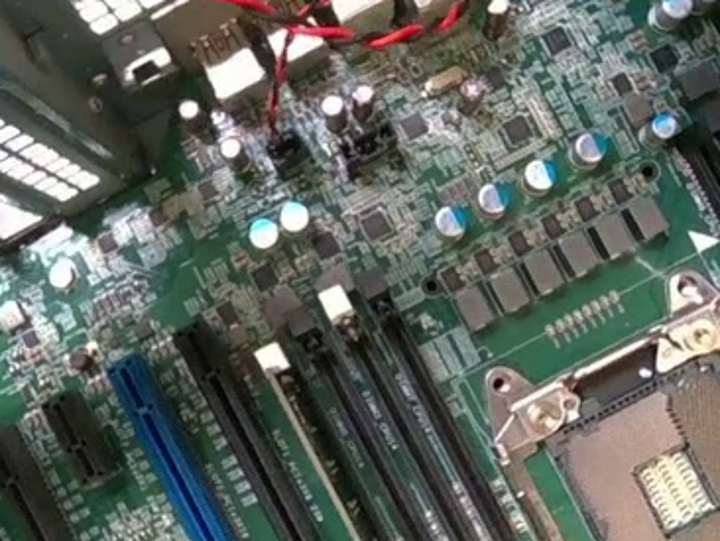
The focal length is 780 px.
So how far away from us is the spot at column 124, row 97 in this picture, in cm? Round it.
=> 21
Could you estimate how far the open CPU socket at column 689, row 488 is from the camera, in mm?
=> 206
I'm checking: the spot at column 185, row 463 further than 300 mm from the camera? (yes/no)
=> No
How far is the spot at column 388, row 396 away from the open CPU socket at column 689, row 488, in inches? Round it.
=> 3
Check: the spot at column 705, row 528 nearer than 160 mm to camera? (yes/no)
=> No
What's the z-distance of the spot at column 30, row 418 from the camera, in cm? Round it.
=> 21
